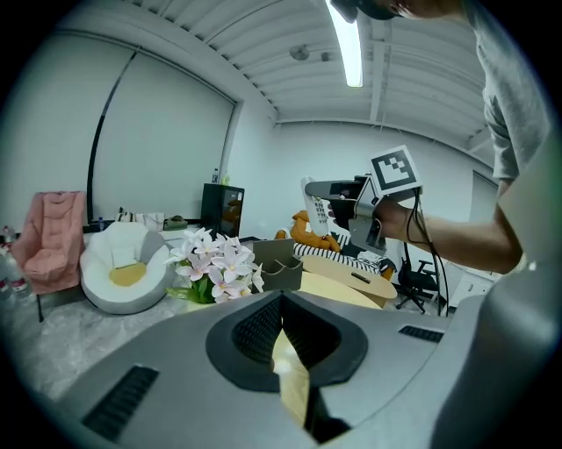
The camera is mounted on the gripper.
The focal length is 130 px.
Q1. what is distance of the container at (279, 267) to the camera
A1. Maybe 39.4 cm.

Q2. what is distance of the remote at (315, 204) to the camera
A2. Maybe 25.7 cm.

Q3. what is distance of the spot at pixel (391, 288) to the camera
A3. Maybe 100.8 cm.

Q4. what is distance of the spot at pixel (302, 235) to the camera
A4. Maybe 210.7 cm.

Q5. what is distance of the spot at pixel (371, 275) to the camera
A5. Maybe 125.3 cm.

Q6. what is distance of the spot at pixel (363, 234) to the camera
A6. Maybe 19.2 cm.

